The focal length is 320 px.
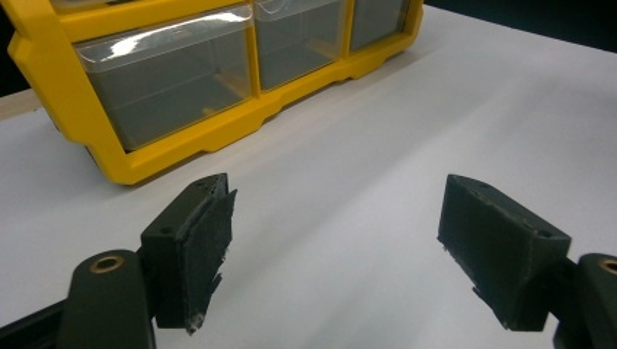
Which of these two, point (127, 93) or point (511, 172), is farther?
point (511, 172)

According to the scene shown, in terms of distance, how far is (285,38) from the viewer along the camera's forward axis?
0.278m

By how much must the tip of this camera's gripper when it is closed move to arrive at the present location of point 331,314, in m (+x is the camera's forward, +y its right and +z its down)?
(0.066, 0.003, 0.073)

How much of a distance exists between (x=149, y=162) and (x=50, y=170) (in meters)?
0.093

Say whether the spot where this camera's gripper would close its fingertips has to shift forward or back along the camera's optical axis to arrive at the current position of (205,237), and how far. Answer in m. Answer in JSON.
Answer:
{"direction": "back", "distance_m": 0.035}

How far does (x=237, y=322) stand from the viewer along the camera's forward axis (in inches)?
6.91

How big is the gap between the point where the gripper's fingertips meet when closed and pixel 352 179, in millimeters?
144

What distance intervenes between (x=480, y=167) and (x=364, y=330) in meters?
0.177

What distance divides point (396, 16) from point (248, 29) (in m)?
0.225

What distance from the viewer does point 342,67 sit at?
1.123 feet

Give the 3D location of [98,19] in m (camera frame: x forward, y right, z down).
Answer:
(0.169, -0.114, -0.084)

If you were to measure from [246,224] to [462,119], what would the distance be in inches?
9.39

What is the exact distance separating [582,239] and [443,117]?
0.511ft

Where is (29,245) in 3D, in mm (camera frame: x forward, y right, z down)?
(206, -183, 46)

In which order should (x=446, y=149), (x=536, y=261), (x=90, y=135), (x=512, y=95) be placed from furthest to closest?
(x=512, y=95) > (x=446, y=149) > (x=90, y=135) > (x=536, y=261)

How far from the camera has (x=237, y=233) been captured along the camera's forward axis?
217mm

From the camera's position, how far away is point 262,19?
241 mm

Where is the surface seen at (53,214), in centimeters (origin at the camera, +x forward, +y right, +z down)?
(22.3, -18.2, 2.8)

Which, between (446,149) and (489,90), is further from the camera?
(489,90)

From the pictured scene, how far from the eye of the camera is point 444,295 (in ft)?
0.618

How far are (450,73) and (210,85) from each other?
0.293 meters

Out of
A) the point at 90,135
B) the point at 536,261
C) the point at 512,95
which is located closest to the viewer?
the point at 536,261

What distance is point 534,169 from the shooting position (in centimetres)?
26.9

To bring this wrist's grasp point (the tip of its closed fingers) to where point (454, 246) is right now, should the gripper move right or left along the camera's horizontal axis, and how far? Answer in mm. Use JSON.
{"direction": "right", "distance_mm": 34}

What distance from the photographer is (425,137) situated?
0.972ft

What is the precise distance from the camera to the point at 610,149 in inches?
11.50

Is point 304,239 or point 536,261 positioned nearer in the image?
point 536,261
